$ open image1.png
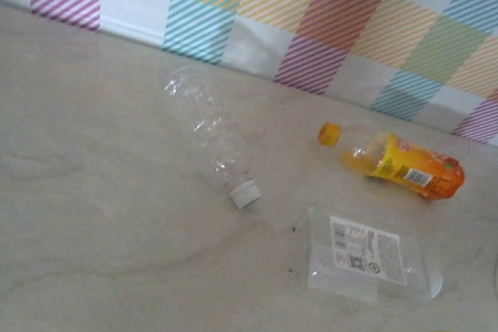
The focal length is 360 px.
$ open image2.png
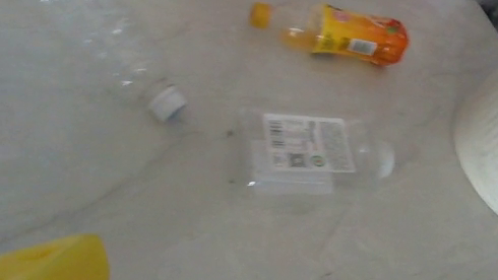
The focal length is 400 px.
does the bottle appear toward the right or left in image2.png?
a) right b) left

b

